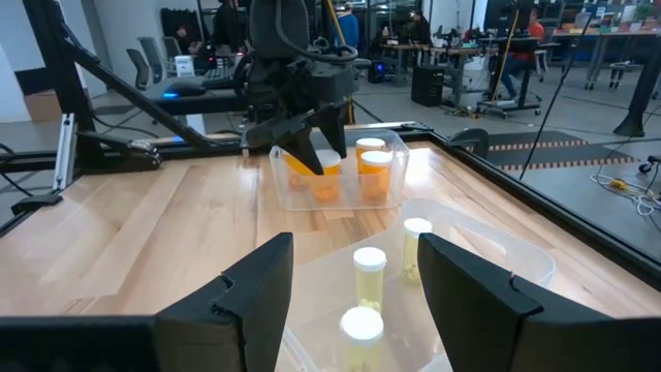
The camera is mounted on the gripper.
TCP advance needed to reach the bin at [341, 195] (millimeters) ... 360
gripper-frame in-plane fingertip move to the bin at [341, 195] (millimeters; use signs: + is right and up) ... (9, -127)
